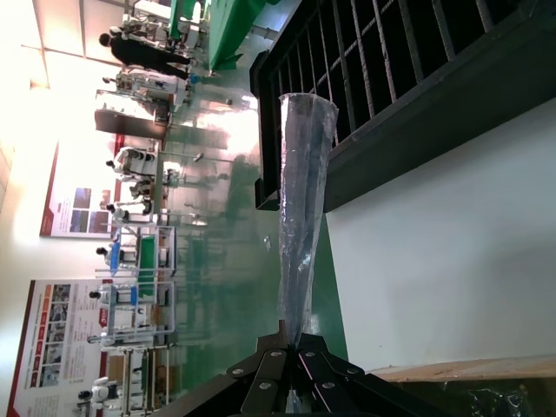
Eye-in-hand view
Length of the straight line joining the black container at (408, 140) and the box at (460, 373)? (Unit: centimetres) About 27.3 cm
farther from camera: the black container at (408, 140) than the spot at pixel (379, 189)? No
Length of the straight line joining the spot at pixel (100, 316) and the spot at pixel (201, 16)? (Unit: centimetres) About 538.1 cm
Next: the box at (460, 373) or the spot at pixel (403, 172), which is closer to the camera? The box at (460, 373)
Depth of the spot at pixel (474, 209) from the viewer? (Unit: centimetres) About 43.2 cm
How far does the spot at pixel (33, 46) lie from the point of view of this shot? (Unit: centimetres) About 604.4 cm
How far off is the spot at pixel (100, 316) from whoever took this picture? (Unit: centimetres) About 613.9 cm
